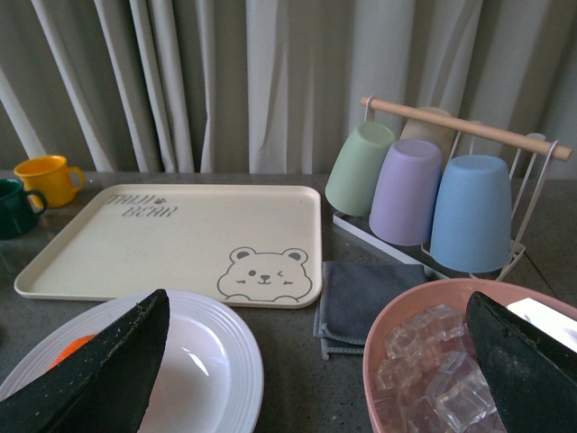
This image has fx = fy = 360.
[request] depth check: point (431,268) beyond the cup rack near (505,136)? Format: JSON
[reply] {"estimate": true}
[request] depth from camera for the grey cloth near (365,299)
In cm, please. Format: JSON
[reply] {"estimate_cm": 39.4}
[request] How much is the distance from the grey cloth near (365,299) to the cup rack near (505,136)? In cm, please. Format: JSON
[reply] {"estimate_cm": 22.6}
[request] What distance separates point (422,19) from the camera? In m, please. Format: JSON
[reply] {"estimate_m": 0.514}
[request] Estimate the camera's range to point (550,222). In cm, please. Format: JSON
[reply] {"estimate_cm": 54.9}
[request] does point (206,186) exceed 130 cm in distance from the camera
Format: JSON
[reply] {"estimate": false}
